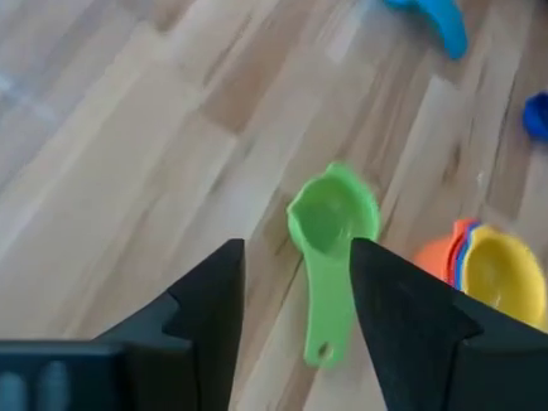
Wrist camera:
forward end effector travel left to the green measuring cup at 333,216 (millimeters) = 202
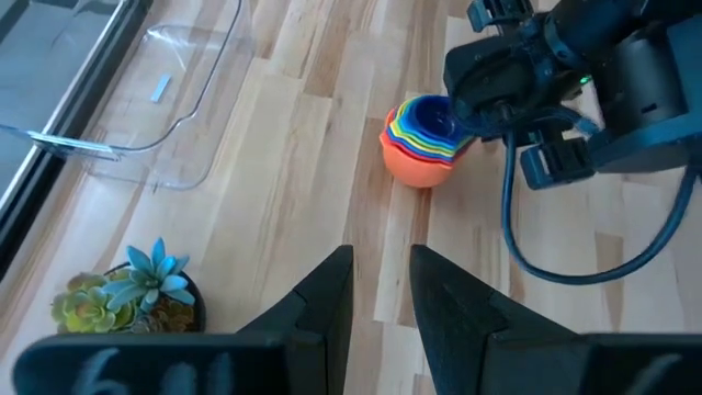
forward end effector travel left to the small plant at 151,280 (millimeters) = 128
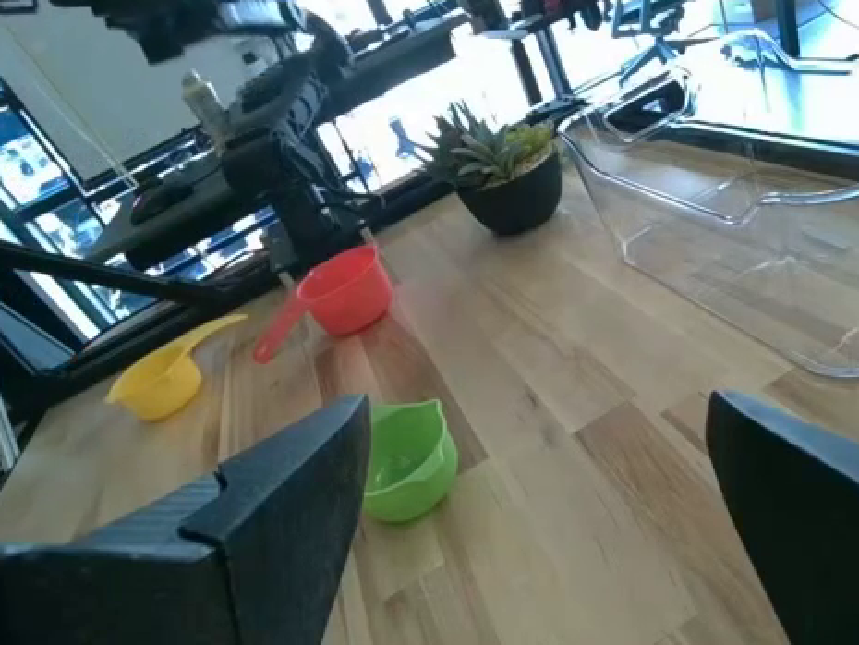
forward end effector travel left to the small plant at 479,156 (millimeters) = 445
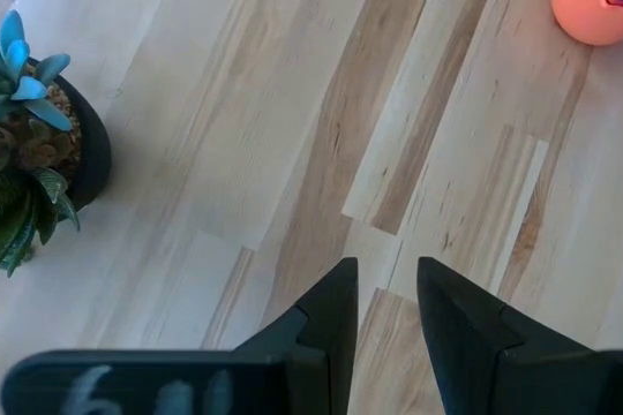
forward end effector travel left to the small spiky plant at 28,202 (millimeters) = 71
